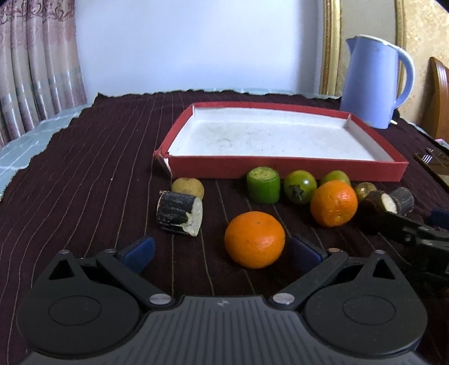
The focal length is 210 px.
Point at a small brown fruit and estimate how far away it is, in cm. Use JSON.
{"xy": [188, 187], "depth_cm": 18.9}
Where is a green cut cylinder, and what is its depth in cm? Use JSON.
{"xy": [263, 188], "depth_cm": 19.4}
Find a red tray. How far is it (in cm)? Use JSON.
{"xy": [280, 168], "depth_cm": 21.1}
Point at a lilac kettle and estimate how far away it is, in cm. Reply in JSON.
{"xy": [376, 84], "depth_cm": 36.4}
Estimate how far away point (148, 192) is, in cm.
21.5
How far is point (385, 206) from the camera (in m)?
0.144
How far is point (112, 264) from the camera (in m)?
0.078
